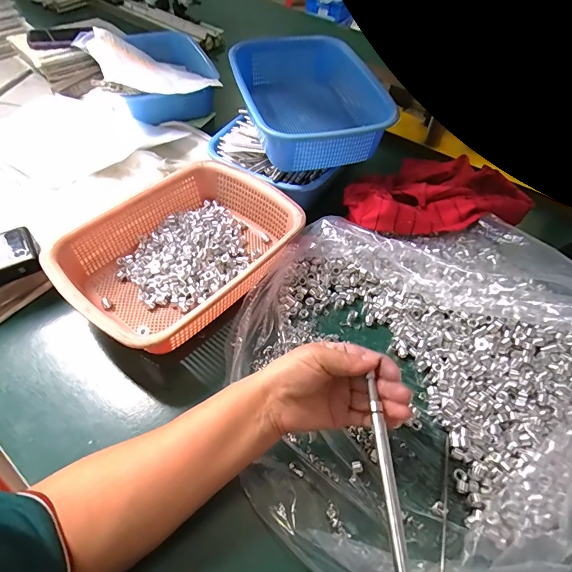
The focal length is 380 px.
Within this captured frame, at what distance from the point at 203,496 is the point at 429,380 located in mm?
277

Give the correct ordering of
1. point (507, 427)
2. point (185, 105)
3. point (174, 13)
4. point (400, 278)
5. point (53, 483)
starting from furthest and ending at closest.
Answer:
1. point (174, 13)
2. point (185, 105)
3. point (400, 278)
4. point (507, 427)
5. point (53, 483)

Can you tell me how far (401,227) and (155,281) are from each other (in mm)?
341

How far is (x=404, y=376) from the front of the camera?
458mm

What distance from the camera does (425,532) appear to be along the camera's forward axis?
13.75 inches

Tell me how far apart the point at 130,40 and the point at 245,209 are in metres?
0.578

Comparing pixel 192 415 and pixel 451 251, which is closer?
pixel 192 415

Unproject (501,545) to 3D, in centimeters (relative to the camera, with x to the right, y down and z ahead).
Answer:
(19.4, 23.4, 33.9)

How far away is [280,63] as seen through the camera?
2.179ft

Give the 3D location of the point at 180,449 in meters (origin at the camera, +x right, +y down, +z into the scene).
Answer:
(-0.089, 0.138, 0.317)

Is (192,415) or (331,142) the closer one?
(192,415)

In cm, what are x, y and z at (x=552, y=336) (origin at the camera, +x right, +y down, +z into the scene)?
(31.4, 5.9, 44.4)

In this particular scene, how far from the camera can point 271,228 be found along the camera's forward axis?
0.561m

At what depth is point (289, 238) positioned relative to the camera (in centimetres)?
47.9

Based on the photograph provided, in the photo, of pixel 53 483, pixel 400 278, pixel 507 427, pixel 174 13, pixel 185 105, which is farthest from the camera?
pixel 174 13

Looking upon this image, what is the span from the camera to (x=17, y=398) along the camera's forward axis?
0.411 meters

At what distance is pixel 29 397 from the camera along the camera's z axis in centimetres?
41.1

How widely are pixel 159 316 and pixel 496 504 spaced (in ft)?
1.371

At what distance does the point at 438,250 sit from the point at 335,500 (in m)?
0.339

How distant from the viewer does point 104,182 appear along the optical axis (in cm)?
59.8

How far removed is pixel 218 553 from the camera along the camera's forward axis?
33.5cm

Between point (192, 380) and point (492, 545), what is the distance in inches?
13.32
